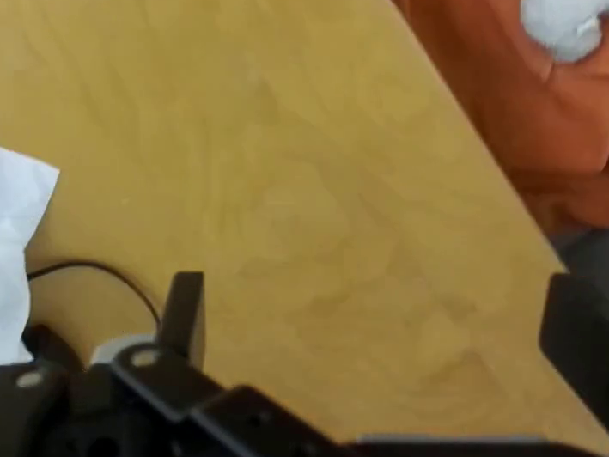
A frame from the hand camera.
Query: I'd like the distance from the camera to the point at (x=34, y=328). Roughly is fine.
Result: 42 cm
Query: How far back from the lens is the point at (x=538, y=410)? Roughly is fine.
Result: 55 cm
Query: Is the point at (x=404, y=352) in front of the point at (x=294, y=169), as seen from the camera?
Result: No
Query: For this image, is the point at (x=324, y=267) less than 30 cm away from the camera?
Result: No
Query: Can you tell how far the point at (x=329, y=268) is from the camera? Roughly is fine.
Result: 46 cm
Query: What's the range from the camera to the point at (x=451, y=453)? Roughly is fine.
Result: 10 cm
